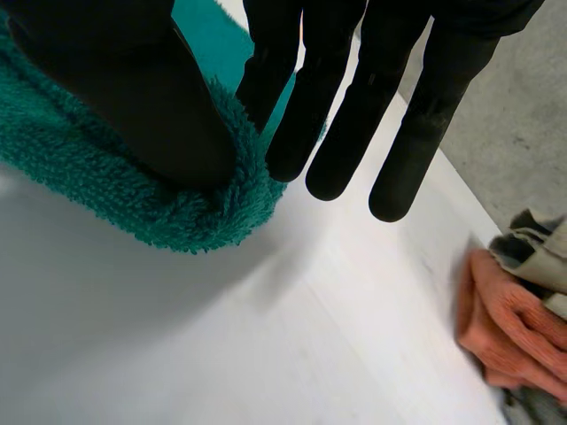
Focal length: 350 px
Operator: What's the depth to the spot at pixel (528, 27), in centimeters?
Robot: 52.8 cm, roughly.
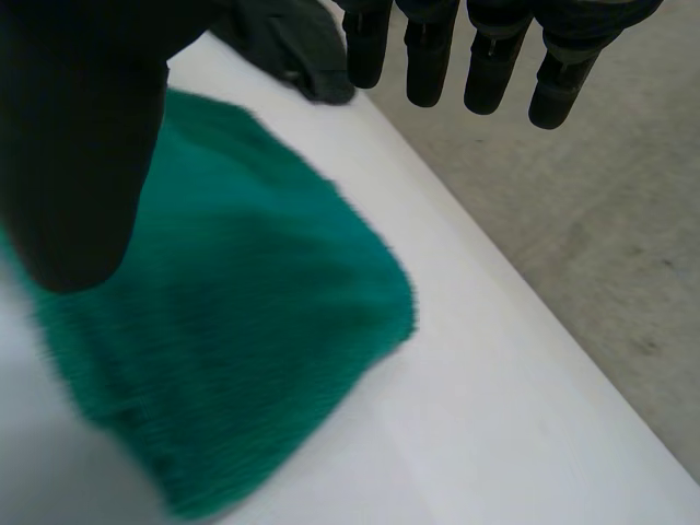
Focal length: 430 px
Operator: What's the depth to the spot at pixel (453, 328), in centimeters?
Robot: 38.8 cm, roughly.
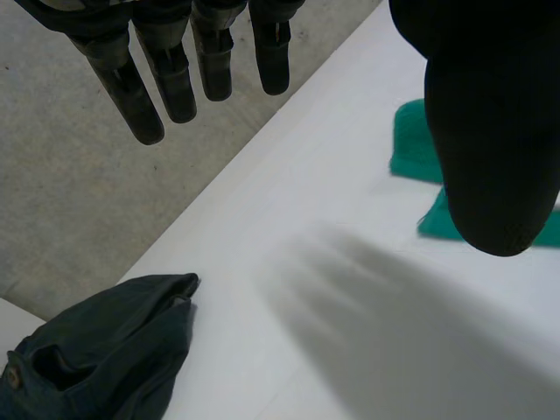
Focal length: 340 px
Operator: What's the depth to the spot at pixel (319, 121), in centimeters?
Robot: 51.6 cm, roughly.
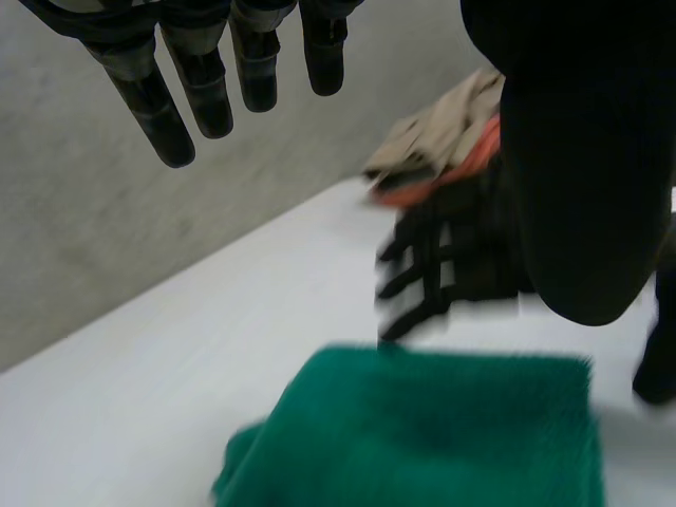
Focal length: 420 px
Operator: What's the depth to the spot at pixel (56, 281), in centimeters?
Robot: 62.8 cm, roughly.
